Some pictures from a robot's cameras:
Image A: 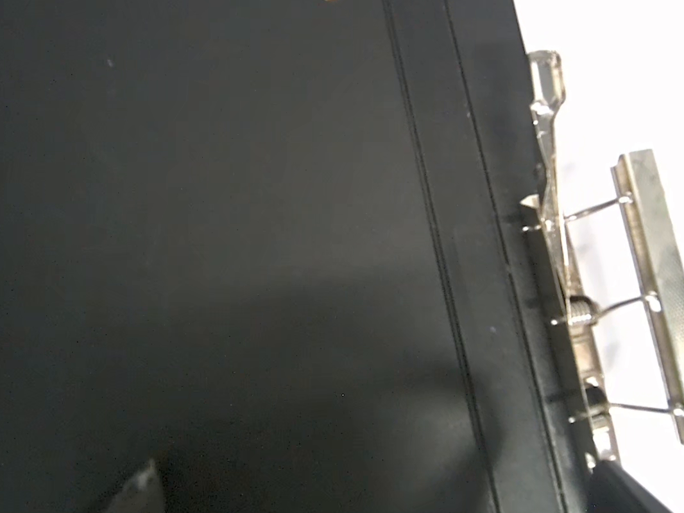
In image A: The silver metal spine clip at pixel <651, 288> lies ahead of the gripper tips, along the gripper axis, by 25 millimetres.
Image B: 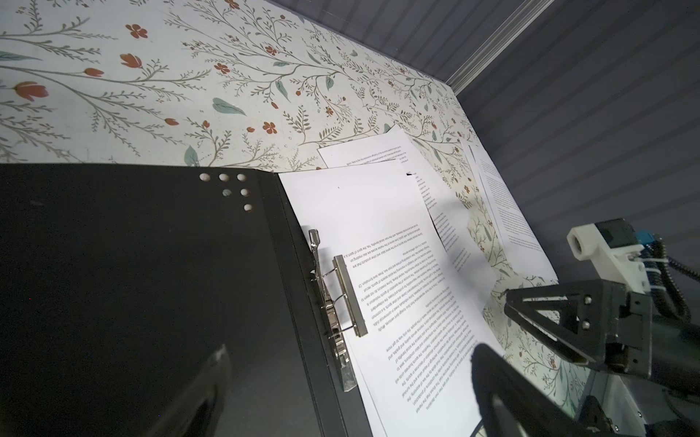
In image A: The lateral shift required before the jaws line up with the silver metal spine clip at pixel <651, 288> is 67 millimetres right.
